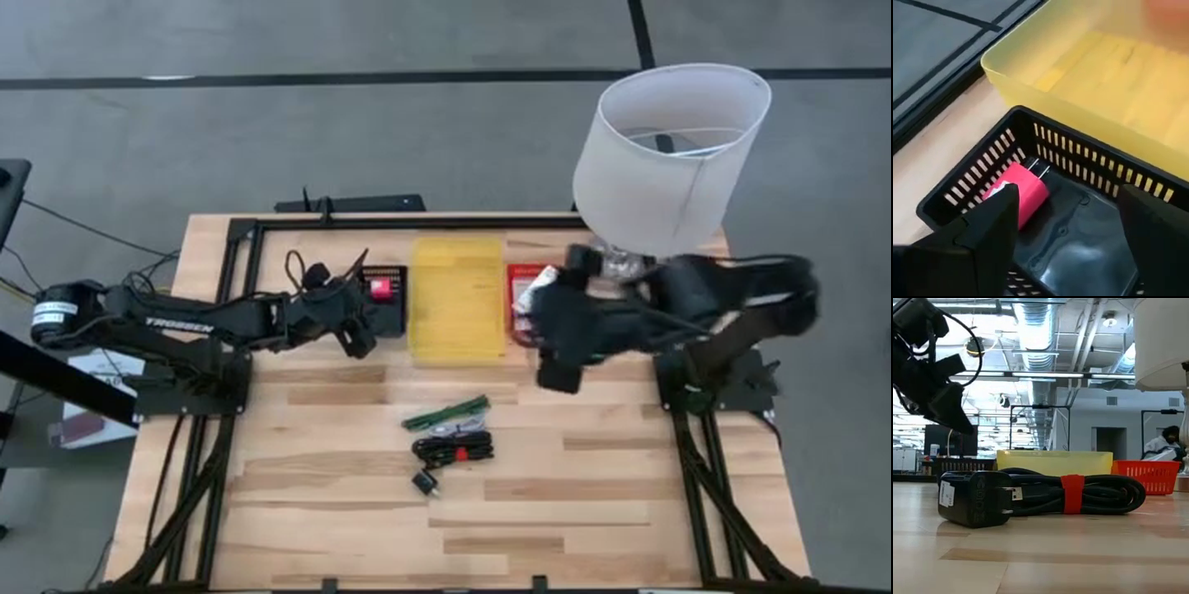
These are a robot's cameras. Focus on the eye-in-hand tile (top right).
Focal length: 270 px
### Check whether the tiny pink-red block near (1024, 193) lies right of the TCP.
No.

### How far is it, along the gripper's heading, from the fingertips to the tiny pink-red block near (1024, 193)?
7.5 centimeters.

